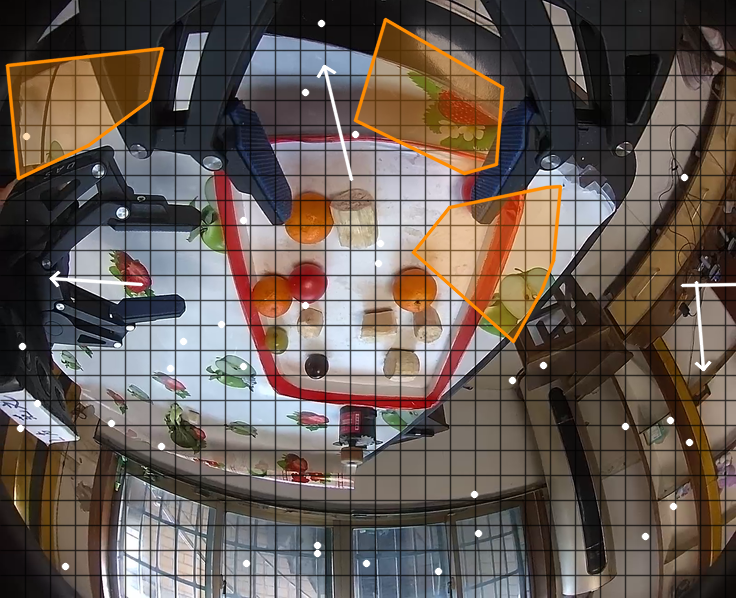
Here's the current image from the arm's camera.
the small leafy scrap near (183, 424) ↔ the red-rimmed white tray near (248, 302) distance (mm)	543
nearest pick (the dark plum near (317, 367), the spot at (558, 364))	dark plum near (317, 367)
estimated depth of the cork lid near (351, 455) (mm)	369
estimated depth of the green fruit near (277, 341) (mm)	277
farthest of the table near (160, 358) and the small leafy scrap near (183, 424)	small leafy scrap
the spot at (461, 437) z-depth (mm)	1608
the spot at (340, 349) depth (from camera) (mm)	309
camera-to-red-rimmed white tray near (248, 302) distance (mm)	235
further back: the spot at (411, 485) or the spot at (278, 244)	spot at (411, 485)
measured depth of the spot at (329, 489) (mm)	1164
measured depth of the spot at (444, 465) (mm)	1438
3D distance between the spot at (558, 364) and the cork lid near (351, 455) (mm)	937
